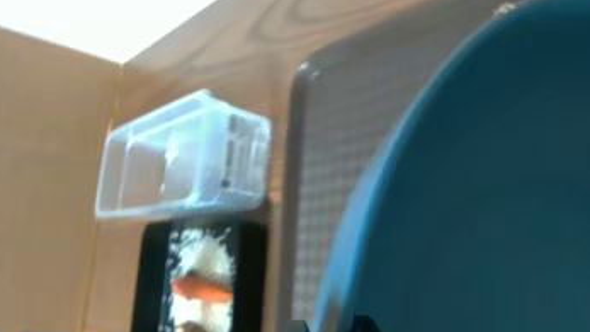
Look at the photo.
**Question:** The surface at (x=306, y=281) or the surface at (x=2, y=322), farther from camera?
**Answer:** The surface at (x=2, y=322)

**Question:** Tell which is farther away: the surface at (x=412, y=62) or the surface at (x=14, y=213).
**Answer:** The surface at (x=14, y=213)

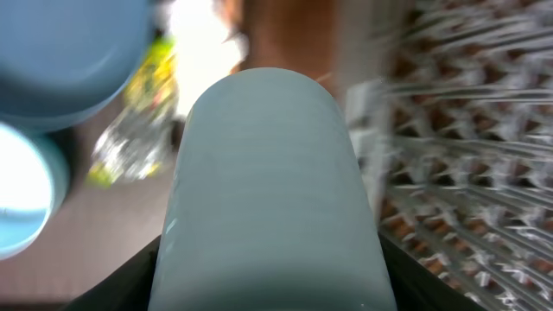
**Question:** The surface at (x=178, y=98) or the surface at (x=455, y=282), farther from camera?
**Answer:** The surface at (x=455, y=282)

**Question:** Tell which is farther away: the surface at (x=258, y=133) or the surface at (x=181, y=284).
**Answer:** The surface at (x=258, y=133)

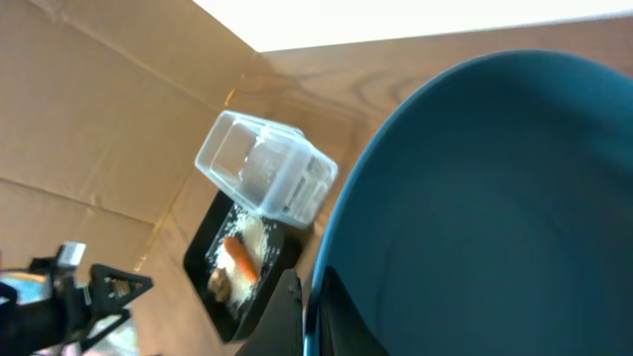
**Question:** The surface at (x=497, y=257) or the surface at (x=199, y=72), farther from camera?
**Answer:** The surface at (x=199, y=72)

**Question:** Tell which is farther away: the surface at (x=143, y=115) or the surface at (x=459, y=87).
**Answer:** The surface at (x=143, y=115)

